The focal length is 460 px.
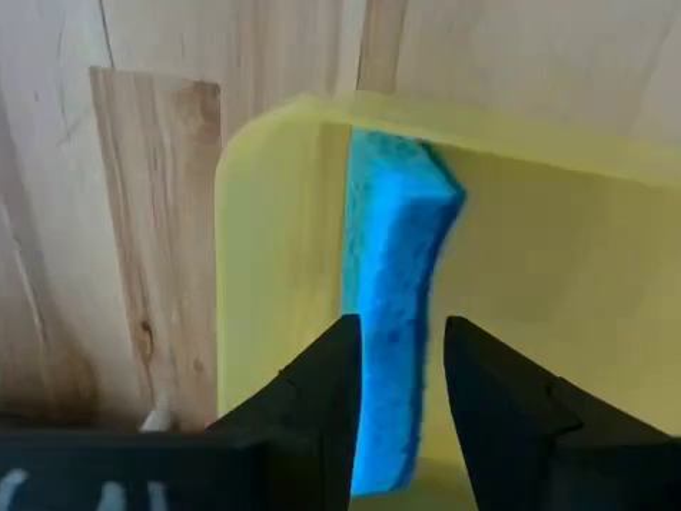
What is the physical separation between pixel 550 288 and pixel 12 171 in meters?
0.203

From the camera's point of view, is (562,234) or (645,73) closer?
(645,73)

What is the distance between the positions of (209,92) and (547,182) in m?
0.115

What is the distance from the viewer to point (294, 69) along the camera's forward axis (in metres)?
0.146

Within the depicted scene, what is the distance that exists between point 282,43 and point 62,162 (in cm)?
9.2

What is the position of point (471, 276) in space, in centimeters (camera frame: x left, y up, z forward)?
(-4.9, -0.8, 17.2)

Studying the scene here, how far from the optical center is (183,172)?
0.167 metres

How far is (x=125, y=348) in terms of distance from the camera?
0.210m

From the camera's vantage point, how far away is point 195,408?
224 mm

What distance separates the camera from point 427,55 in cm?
13.9

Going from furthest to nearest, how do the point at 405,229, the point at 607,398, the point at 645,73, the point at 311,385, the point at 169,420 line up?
the point at 169,420, the point at 607,398, the point at 645,73, the point at 405,229, the point at 311,385

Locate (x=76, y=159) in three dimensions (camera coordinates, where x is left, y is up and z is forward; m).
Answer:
(0.093, 0.034, 0.169)

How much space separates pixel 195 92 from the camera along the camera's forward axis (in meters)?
0.153

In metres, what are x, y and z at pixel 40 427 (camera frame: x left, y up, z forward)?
(0.142, -0.082, 0.226)

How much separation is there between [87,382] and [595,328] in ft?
0.742

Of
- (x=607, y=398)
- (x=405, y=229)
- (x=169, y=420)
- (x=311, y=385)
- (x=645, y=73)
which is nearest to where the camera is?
(x=311, y=385)

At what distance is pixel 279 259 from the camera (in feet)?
0.585

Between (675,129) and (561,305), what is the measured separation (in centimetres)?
7.1

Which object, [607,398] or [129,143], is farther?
[607,398]

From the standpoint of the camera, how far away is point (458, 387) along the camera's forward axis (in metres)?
0.092

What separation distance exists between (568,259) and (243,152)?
4.79 inches

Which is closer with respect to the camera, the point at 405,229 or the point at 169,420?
the point at 405,229

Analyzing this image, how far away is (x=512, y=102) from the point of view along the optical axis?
14.2 centimetres
